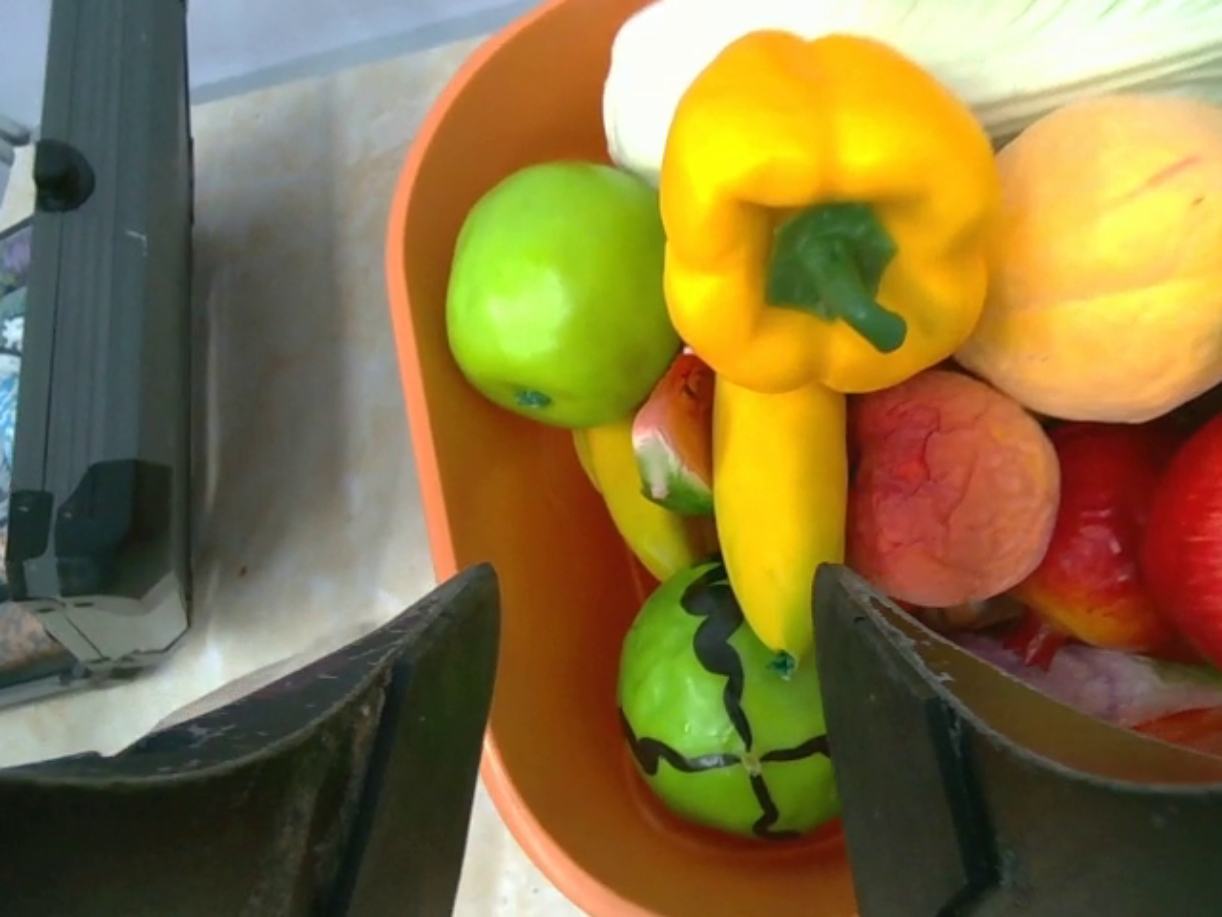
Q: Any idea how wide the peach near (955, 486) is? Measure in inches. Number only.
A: 2.1
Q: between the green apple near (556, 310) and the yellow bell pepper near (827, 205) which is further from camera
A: green apple
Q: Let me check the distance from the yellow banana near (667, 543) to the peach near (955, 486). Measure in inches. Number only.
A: 4.0
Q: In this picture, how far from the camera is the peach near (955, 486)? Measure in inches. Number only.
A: 7.8
